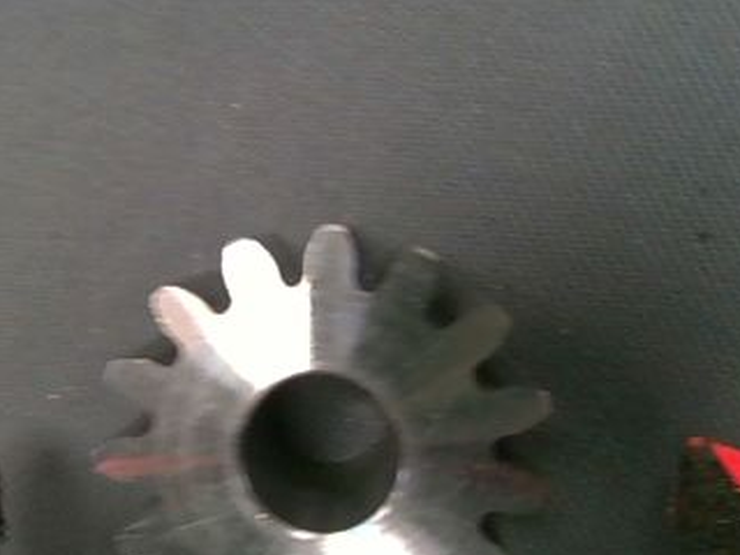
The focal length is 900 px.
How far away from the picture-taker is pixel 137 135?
0.339 feet

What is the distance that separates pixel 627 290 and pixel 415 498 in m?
0.036

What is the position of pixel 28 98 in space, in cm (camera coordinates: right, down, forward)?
(-4.1, -2.2, 10.3)

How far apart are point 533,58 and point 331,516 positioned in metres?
0.055

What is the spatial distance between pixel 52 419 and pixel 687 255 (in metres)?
0.077

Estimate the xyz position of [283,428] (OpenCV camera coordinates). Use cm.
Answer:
(-1.0, 1.7, 9.8)

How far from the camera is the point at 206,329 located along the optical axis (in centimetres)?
8.9

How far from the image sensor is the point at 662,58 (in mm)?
104

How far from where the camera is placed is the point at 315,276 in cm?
8.9

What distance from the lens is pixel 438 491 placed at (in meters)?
0.088

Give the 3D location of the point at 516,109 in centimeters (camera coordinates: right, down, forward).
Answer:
(1.6, -1.9, 10.4)

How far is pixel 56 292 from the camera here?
104 mm

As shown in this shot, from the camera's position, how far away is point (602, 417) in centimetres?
10.6

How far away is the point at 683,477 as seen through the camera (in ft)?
0.320

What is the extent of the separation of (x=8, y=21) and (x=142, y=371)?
0.046 meters

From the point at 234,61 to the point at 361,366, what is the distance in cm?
4.0

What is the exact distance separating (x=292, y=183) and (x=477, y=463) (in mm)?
38

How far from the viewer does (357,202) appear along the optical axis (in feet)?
0.341
